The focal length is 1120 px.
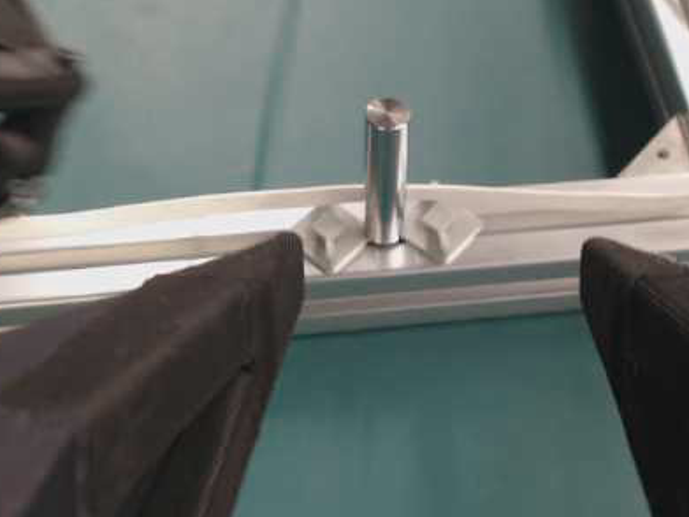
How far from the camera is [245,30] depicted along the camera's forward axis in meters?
0.432

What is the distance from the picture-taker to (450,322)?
35.2 centimetres

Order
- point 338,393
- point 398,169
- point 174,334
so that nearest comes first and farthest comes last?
point 174,334, point 398,169, point 338,393

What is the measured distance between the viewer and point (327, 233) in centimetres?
33.2

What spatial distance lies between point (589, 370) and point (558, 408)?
17 mm

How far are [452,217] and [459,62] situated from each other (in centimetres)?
10.7

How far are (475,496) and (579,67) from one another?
181 millimetres

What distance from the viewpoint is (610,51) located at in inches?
16.72

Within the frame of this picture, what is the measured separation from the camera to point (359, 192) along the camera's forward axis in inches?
13.28

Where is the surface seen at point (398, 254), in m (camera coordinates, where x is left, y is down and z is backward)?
(-0.016, -0.001, -0.333)

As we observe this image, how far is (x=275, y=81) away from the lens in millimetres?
415

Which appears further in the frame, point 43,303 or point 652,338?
point 43,303

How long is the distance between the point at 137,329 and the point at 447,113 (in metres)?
0.314

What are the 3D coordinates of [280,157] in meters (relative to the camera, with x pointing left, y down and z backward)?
(0.023, -0.036, -0.393)

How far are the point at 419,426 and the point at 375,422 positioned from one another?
0.043 ft

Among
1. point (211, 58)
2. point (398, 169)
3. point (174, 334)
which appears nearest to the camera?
point (174, 334)

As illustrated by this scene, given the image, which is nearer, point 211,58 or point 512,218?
point 512,218

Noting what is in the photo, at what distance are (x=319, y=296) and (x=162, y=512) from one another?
0.698 ft

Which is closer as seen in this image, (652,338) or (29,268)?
(652,338)

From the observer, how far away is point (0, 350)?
96mm

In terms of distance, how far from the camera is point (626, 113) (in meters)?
0.406

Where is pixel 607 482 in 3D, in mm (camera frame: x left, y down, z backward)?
(-75, 64, -319)

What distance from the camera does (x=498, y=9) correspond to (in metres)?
0.440
